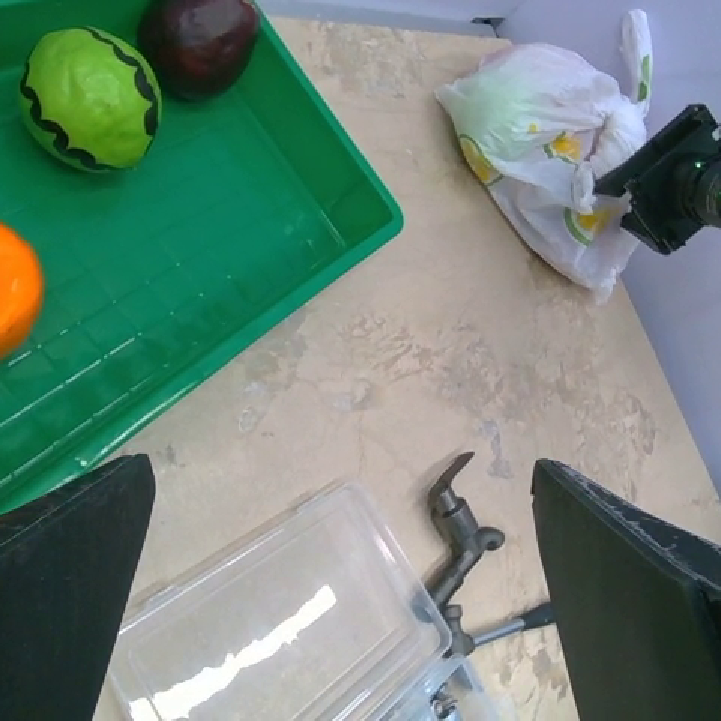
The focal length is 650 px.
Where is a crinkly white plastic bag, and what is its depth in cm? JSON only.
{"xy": [552, 126], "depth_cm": 64.3}
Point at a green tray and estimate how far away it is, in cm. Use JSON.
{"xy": [193, 244], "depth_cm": 45.6}
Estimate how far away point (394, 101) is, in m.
0.64
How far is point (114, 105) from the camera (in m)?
0.37
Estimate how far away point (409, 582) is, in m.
0.47
